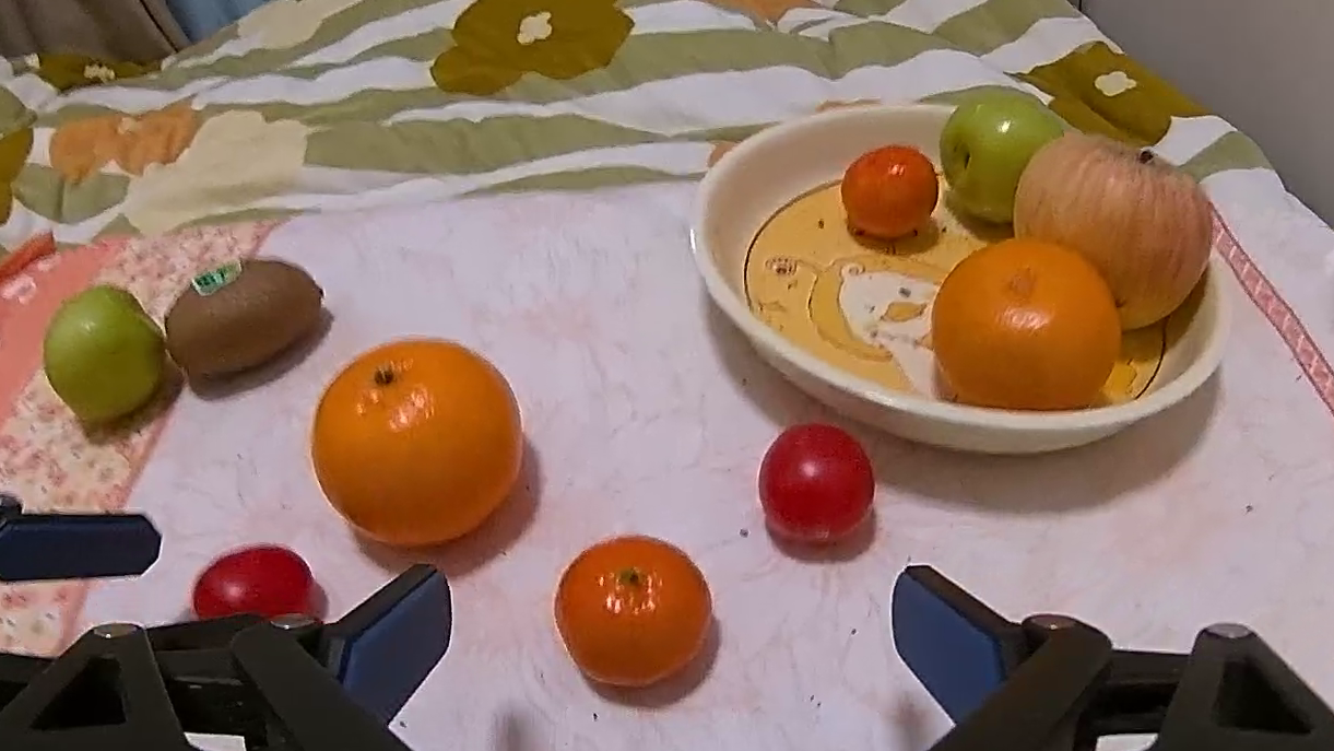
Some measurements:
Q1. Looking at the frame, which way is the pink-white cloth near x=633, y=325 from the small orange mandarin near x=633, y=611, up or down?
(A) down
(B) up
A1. (B)

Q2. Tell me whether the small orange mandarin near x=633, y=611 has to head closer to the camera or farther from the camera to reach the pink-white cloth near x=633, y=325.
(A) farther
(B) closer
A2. (A)

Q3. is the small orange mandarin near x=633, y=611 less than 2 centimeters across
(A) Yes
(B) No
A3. (B)

